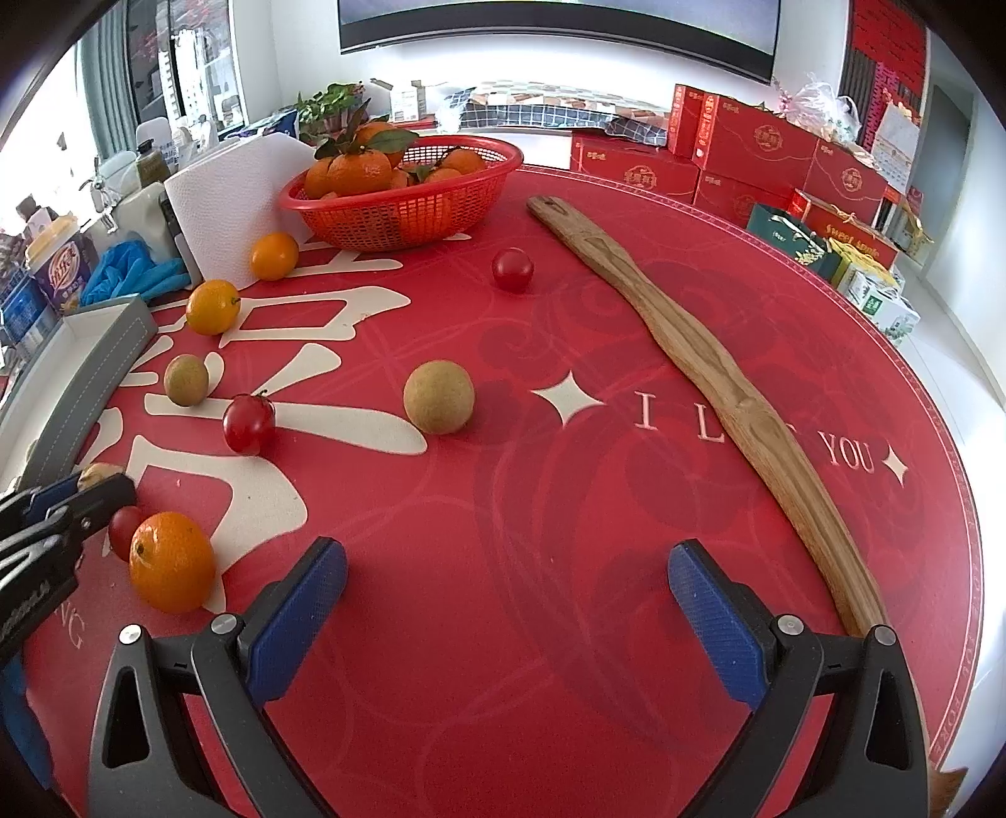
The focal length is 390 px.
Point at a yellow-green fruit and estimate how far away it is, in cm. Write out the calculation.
Position in the image: (438, 396)
Edge pixels: (439, 360), (439, 434)
Apparent size = 434 - 360 = 74 px
Real size ~ 2.5 cm
Depth = focal length * real size / apparent size = 390 * 2.5 / 74 = 13.2 cm
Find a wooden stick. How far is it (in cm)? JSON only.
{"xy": [749, 418], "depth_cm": 13.5}
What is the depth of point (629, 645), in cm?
9.6
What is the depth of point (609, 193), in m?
0.295
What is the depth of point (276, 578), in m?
0.105
